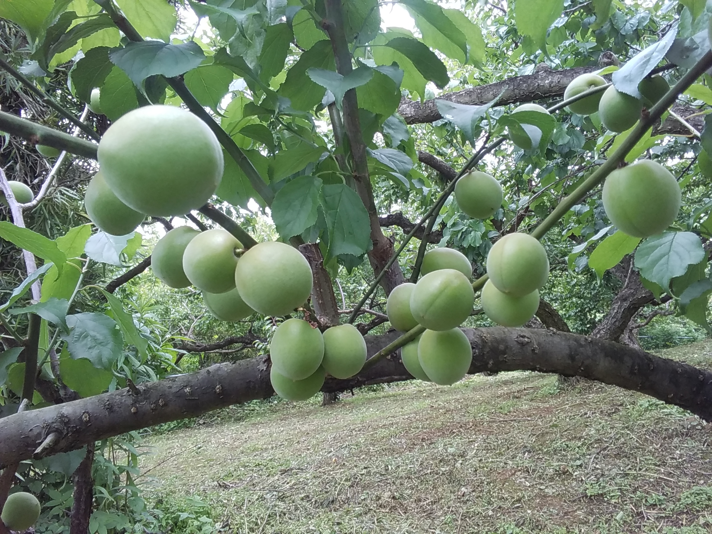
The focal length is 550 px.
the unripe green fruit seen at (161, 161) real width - 38 millimetres
